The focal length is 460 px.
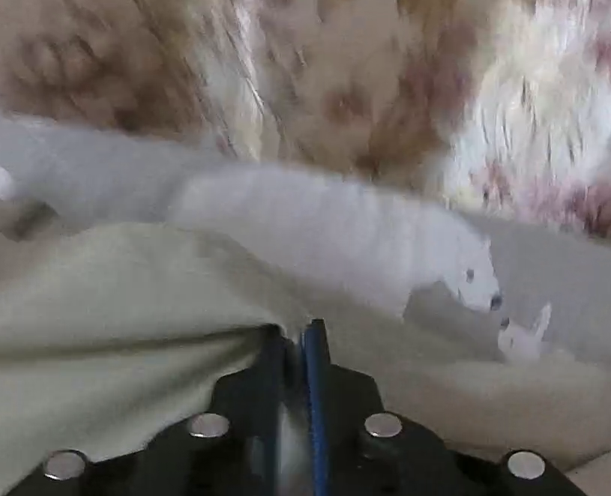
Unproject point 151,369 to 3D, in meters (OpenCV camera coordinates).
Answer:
(-0.047, 0.038, 0.133)

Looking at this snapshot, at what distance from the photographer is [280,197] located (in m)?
0.251

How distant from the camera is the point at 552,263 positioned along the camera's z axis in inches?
9.28

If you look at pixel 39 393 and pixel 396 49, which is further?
pixel 396 49

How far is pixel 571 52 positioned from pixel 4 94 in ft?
1.412

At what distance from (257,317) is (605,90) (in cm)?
26.9

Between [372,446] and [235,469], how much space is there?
0.077 feet

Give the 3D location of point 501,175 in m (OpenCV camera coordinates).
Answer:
(0.167, -0.060, 0.366)

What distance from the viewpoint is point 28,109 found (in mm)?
325

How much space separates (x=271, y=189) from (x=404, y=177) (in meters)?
0.218

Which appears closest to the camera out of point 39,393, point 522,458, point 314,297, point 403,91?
point 522,458

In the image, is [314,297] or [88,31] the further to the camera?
[88,31]

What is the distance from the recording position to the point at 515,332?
20.8cm

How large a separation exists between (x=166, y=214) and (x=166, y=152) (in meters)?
0.051

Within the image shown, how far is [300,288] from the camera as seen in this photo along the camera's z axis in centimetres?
20.6

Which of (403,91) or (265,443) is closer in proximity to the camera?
(265,443)

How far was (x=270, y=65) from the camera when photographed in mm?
292

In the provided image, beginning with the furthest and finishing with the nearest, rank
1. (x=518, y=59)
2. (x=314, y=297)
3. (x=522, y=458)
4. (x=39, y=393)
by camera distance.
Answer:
1. (x=518, y=59)
2. (x=314, y=297)
3. (x=39, y=393)
4. (x=522, y=458)

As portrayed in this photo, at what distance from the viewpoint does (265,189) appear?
25.4cm

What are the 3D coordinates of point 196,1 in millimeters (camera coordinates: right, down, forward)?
(-86, -196, 324)

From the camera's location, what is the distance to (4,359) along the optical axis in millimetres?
126

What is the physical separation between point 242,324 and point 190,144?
34.8 centimetres

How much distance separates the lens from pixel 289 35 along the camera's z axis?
10.63 inches
